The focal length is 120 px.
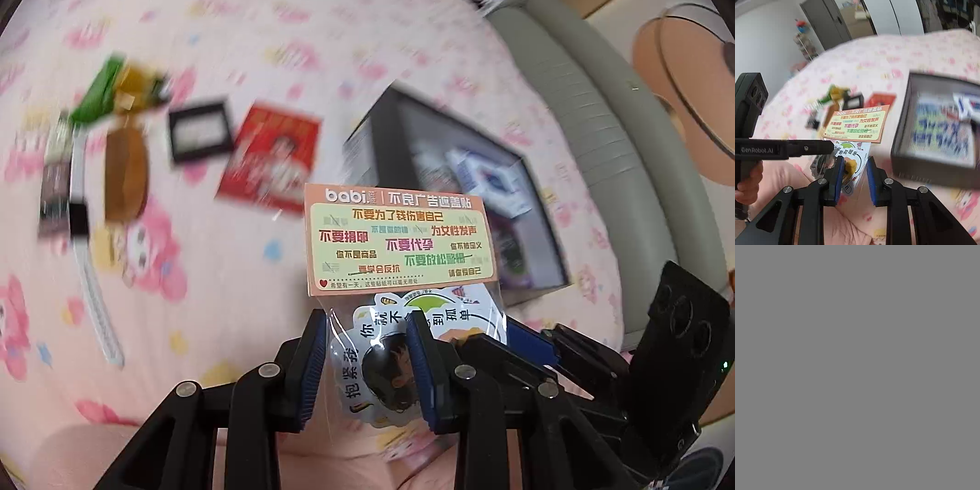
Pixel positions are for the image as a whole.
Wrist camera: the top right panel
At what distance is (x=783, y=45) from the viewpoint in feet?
5.346

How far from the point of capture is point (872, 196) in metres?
0.068

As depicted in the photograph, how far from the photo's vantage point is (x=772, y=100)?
2.583 ft

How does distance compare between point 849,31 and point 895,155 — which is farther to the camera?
point 849,31

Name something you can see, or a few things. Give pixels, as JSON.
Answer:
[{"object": "container", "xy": [901, 131]}, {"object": "white-and-blue carton", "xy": [977, 109]}]

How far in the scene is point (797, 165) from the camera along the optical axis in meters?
0.307

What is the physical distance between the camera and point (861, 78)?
483mm

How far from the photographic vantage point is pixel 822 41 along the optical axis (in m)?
2.326

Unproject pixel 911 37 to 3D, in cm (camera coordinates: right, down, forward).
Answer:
(49.0, -77.9, 76.2)

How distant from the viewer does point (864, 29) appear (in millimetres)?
1531

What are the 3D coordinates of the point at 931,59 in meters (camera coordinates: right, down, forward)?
(0.371, -0.321, 0.435)

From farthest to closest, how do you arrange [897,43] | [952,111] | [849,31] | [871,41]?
1. [849,31]
2. [871,41]
3. [897,43]
4. [952,111]

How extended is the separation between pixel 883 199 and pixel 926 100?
277 millimetres

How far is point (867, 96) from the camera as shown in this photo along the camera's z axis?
39.1 centimetres

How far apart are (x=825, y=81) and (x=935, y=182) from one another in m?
0.618

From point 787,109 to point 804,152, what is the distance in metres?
0.543

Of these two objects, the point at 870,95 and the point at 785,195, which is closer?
the point at 785,195

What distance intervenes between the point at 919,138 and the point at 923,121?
0.046m
